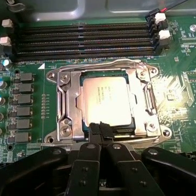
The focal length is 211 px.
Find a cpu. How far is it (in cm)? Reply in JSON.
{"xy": [105, 100], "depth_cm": 17.8}
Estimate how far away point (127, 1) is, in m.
0.205
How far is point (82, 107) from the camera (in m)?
0.177
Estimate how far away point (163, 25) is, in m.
0.200
